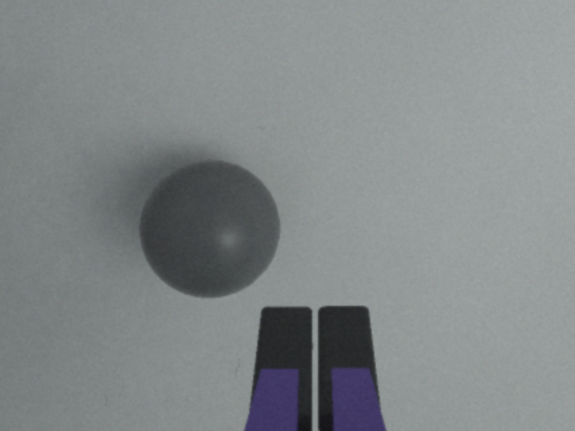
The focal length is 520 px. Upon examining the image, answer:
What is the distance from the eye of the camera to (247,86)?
168 mm

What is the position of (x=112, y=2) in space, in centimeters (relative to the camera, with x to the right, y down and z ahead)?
(-5.4, -6.6, 16.3)

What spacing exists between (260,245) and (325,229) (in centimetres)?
3.9

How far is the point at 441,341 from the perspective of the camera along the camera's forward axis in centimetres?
19.7

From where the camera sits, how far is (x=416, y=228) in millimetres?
180

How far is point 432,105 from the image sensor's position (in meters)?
0.163

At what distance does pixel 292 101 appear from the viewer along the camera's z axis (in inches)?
6.62

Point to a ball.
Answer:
(209, 229)

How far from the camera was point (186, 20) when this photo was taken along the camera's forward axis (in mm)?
162

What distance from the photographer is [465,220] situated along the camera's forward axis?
17.7cm

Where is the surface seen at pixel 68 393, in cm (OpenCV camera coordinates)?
(-9.1, 7.4, 22.8)

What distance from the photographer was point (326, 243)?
0.186 m
